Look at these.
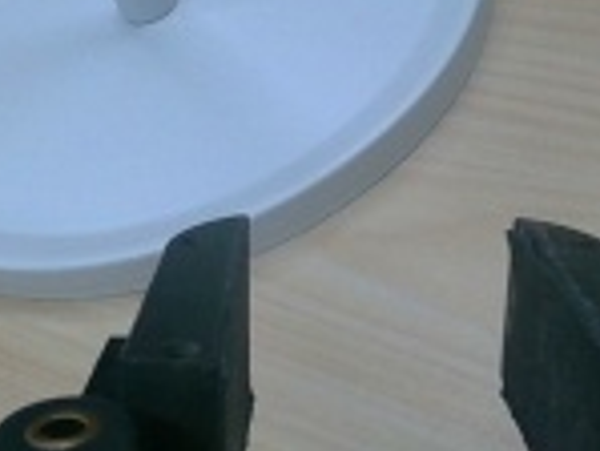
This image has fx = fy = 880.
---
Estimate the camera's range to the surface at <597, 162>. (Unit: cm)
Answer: The depth is 21.0 cm.
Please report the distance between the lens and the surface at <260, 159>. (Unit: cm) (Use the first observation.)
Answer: The depth is 22.3 cm.
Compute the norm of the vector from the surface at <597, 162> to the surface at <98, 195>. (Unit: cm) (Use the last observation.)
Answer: Close to 12.6 cm.
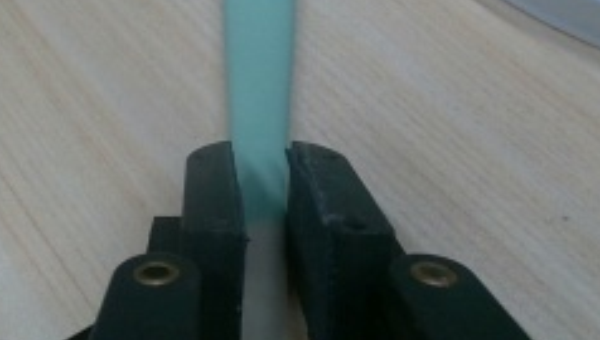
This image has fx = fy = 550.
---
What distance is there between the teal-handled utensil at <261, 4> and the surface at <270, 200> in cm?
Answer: Just about 4.4 cm.
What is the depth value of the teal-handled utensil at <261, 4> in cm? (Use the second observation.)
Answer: Maybe 11.3 cm.
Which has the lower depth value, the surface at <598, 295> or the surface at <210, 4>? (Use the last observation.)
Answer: Pretty sure it's the surface at <598, 295>.
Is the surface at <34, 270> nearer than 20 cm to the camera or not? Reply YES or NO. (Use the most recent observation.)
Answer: YES
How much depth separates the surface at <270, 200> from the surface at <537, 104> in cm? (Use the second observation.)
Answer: 3.5 cm.
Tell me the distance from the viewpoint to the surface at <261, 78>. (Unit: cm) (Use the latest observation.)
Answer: 10.4 cm from the camera.
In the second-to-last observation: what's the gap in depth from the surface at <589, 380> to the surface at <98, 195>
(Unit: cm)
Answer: By about 15.4 cm.
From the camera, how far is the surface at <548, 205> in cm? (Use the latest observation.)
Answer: Looks like 12.1 cm.
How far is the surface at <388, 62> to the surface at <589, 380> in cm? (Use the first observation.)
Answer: About 16.7 cm apart.
